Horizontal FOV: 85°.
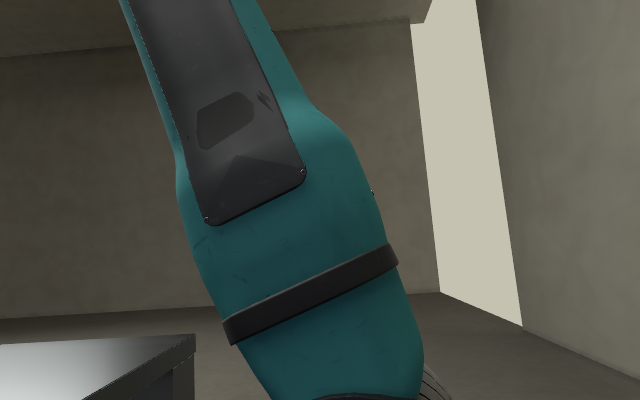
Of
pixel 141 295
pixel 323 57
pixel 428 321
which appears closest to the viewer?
pixel 428 321

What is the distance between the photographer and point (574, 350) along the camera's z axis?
232.4 cm

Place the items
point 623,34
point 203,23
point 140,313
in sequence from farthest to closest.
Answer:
point 140,313, point 623,34, point 203,23

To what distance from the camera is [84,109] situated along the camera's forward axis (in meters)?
6.348

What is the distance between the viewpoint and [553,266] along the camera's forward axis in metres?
2.485

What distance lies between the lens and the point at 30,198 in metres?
6.163

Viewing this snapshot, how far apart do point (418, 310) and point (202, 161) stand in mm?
4336

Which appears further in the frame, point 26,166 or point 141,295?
point 26,166

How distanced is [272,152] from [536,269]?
3.084 metres

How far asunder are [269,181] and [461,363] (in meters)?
2.501

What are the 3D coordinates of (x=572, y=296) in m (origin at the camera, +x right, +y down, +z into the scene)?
(1.673, 0.639, 2.304)

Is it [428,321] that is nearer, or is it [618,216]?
[618,216]

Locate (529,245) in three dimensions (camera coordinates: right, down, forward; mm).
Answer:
(1673, 363, 2778)

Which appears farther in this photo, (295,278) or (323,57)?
(323,57)

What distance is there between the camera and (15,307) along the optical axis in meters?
5.903

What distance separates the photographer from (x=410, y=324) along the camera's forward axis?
7.94 inches

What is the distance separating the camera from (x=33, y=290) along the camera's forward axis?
5927mm

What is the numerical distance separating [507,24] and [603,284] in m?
2.114

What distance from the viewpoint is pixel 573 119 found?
217.2 centimetres

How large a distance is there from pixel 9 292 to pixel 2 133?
2.876 meters

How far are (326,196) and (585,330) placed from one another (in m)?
2.744

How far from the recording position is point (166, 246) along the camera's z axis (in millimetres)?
5910

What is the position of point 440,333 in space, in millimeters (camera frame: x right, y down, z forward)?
(1050, 1163, 3029)
